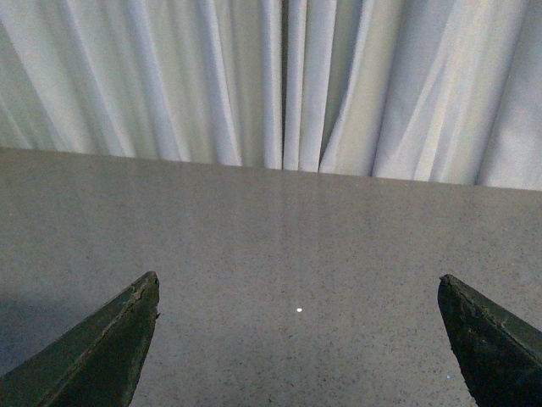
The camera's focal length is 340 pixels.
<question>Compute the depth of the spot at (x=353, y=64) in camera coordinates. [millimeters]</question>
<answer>Approximately 526 mm</answer>
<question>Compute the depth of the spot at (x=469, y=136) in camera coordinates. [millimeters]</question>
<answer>Approximately 577 mm</answer>
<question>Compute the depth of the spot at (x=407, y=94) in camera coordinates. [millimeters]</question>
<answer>Approximately 527 mm</answer>
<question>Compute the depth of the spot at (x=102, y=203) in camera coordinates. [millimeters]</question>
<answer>Approximately 600 mm</answer>
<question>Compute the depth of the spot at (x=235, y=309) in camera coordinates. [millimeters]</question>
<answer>Approximately 385 mm</answer>
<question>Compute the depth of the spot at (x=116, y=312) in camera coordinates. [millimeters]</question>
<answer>Approximately 78 mm</answer>
